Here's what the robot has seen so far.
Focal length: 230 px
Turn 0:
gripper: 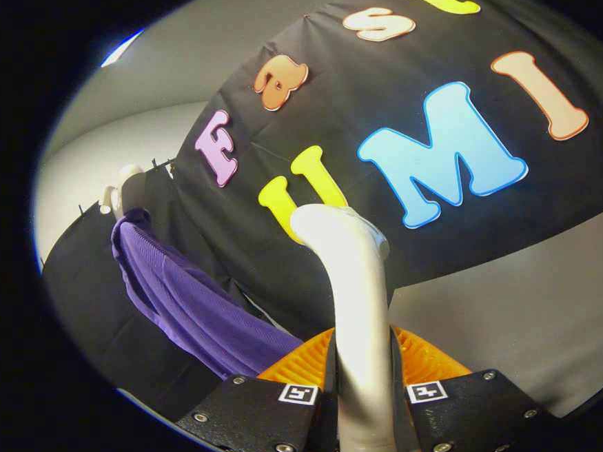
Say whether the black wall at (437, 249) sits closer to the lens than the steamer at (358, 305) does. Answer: No
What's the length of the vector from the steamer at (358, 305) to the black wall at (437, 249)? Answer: 53.7 cm
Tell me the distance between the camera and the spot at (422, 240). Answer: 55.0 cm
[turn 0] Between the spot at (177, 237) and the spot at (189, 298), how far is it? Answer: 94.1 cm
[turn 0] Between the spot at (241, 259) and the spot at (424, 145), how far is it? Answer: 90.4 cm
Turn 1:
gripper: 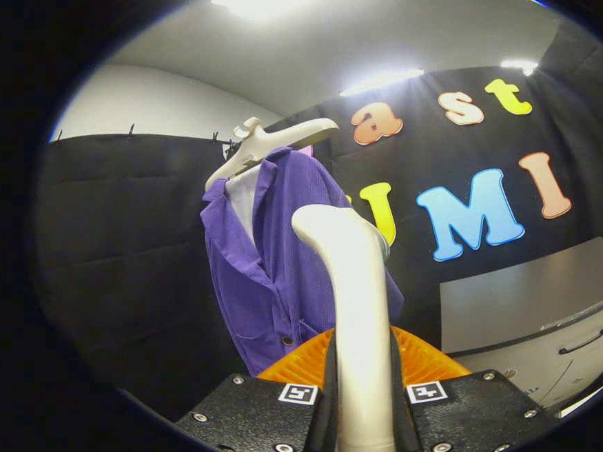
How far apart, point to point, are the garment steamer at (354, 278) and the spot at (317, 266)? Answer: 23.8 cm
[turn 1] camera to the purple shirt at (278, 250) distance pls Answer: 38.1 cm
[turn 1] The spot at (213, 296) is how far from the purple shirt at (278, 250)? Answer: 71.6 cm
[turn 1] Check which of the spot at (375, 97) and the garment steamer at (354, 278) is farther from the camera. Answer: The spot at (375, 97)
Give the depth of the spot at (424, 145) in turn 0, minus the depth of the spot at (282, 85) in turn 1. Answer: -176.4 cm
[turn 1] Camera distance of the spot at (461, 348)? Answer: 22.3 cm
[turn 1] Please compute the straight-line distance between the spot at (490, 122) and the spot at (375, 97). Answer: 54.5 cm
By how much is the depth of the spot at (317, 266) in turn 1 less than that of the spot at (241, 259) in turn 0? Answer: 67.0 cm
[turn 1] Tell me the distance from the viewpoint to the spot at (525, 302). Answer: 22.6 cm
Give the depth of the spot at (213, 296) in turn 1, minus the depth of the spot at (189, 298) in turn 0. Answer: 65.3 cm
